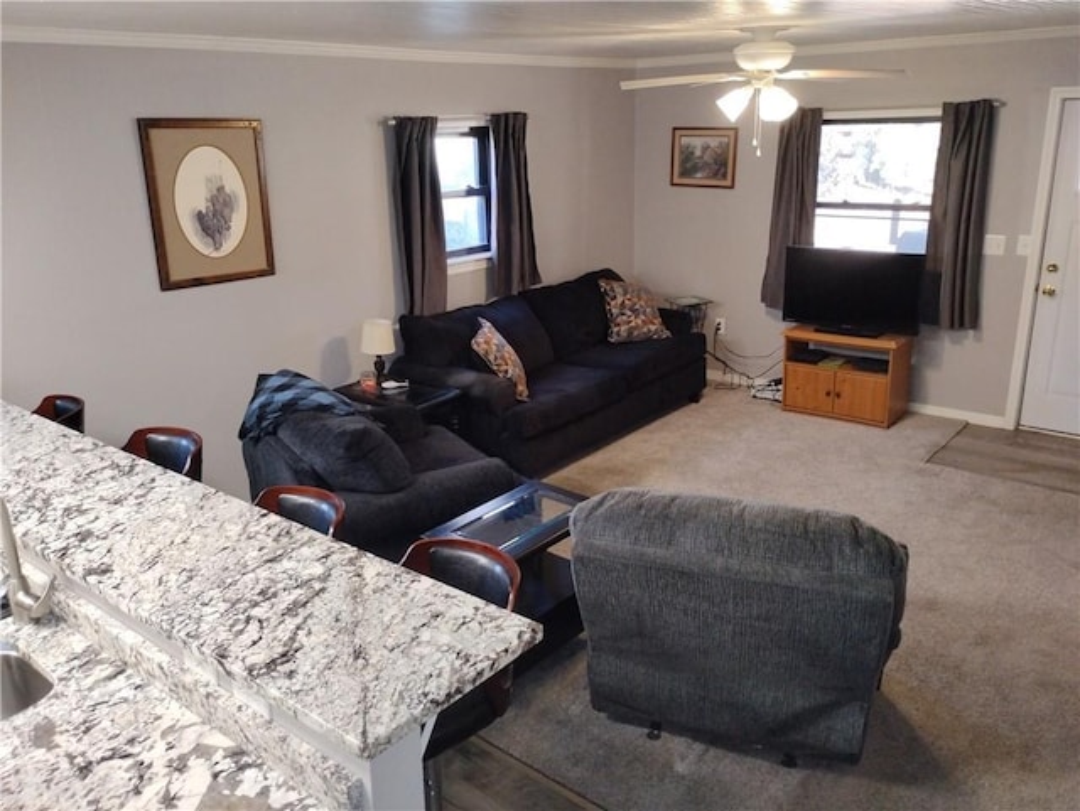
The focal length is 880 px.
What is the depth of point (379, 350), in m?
4.934
